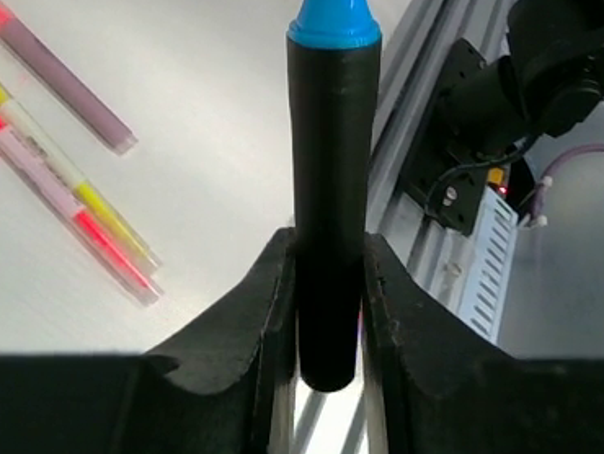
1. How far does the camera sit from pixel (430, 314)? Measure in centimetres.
Around 9.6cm
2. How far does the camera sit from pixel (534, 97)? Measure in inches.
Around 16.3in
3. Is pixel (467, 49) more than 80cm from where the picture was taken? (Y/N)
N
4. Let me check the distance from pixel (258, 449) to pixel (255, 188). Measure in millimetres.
Around 294mm
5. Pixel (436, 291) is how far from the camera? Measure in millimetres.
Around 421mm
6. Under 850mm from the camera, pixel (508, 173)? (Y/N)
Y
